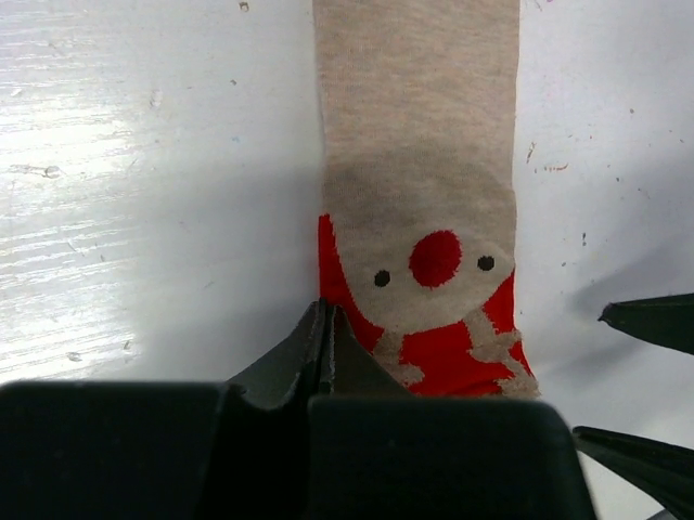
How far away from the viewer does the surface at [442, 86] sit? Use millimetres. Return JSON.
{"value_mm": 158}
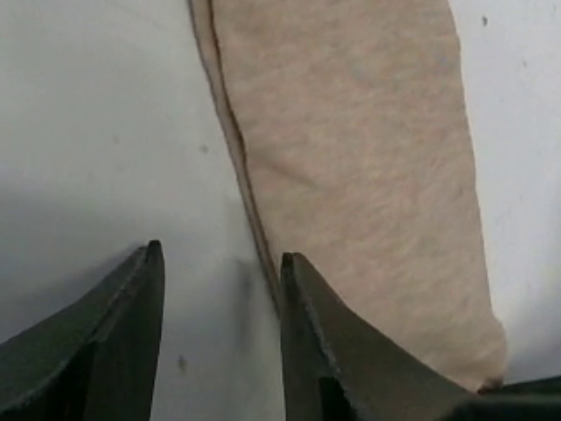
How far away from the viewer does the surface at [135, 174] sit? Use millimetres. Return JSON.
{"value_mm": 151}
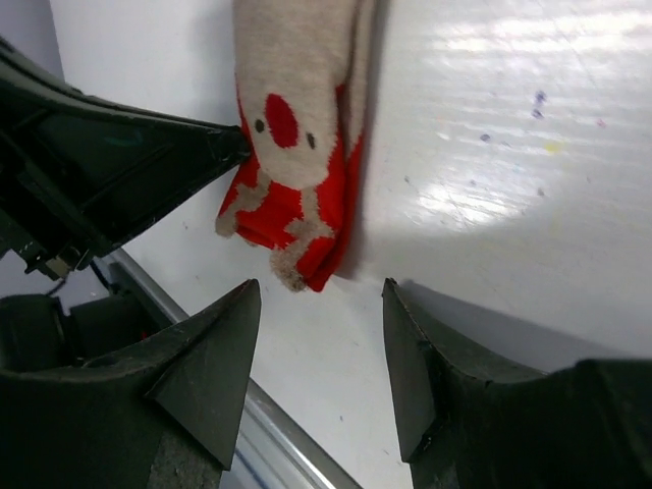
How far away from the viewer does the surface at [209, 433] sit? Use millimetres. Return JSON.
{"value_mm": 92}
